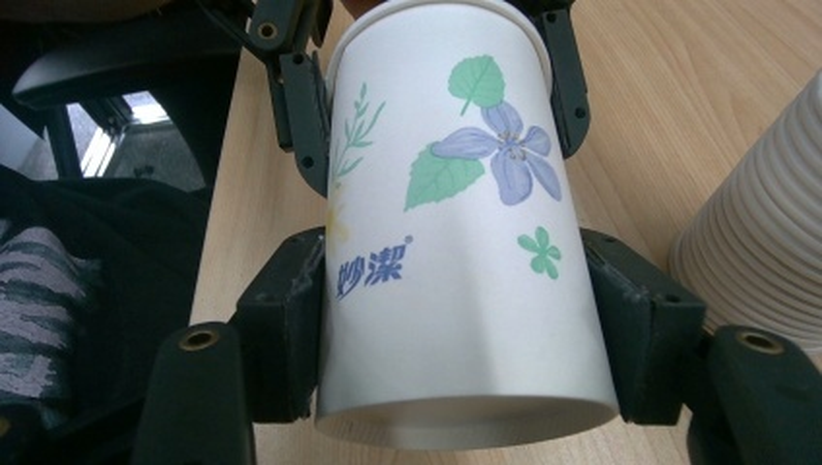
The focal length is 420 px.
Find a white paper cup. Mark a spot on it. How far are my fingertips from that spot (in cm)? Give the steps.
Where the fingertips would meet: at (443, 256), depth: about 11.2 cm
White paper cup: at (464, 361), depth: about 6.3 cm
Ahead = object depth - fingertip depth = 6.3 - 11.2 = -4.9 cm
Right of the fingertips: about -0.1 cm
Down from the fingertips: about 1.3 cm
Total distance = sqrt(ahead^2 + right^2 + down^2) = sqrt((-4.9)^2 + (-0.1)^2 + 1.3^2) = 5.1 cm
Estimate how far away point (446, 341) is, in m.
0.064
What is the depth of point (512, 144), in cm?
7.8
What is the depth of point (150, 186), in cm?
33.4
